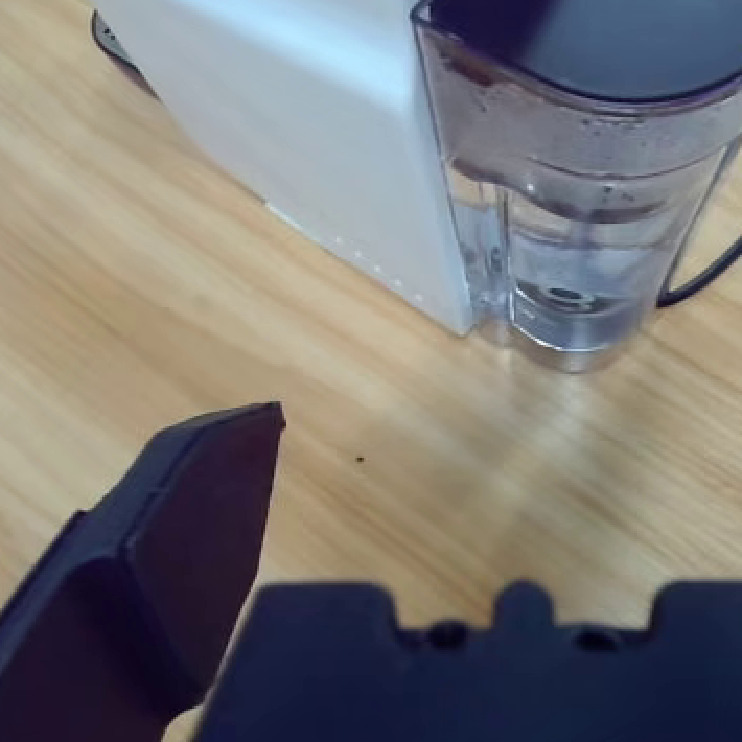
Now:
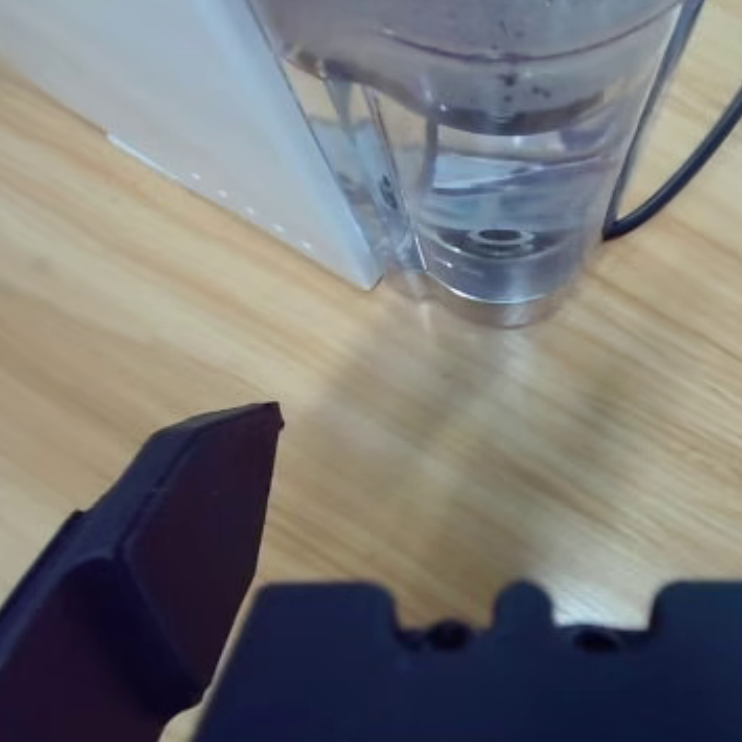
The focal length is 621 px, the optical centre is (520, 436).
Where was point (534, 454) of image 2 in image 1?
[589, 480]
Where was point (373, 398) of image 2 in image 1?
[457, 423]
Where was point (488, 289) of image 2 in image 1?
[559, 338]
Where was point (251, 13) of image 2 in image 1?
[434, 136]
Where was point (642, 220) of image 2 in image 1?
[691, 292]
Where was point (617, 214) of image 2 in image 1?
[670, 286]
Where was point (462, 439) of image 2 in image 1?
[529, 463]
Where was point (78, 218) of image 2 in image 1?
[235, 265]
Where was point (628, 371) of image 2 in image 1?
[673, 416]
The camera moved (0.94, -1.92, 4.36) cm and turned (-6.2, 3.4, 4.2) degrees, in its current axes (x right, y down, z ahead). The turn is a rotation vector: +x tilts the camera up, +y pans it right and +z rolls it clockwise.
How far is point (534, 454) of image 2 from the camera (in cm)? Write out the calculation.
Same point in image 1: (589, 480)
Lens distortion: small
Corrected for the turn = (589, 480) rotated by (6.2, -3.4, -4.2) degrees = (552, 409)
Disparity in y = 409 − 454 = -45 px
Pixels from centre = 409 − 436 = -27 px
Depth = (focal length × move down − pixels from centre × move ahead) / disparity = (621 × (-1.92) − (-27) × 4.36) / (-45) = (-1192.32 − (-117.72)) / (-45) = -1074.6 / (-45) = 23.9 cm
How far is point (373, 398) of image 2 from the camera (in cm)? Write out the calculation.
Same point in image 1: (457, 423)
Lens distortion: small
Corrected for the turn = (457, 423) rotated by (6.2, -3.4, -4.2) degrees = (416, 361)
Disparity in x = 416 − 373 = 43 px
Pixels from centre = 416 − 520 = -104 px
Depth = (focal length × move right − pixels from centre × move ahead) / disparity = (621 × 0.94 − (-104) × 4.36) / 43 = (583.74 − (-453.44)) / 43 = 1037.18 / 43 = 24.1 cm
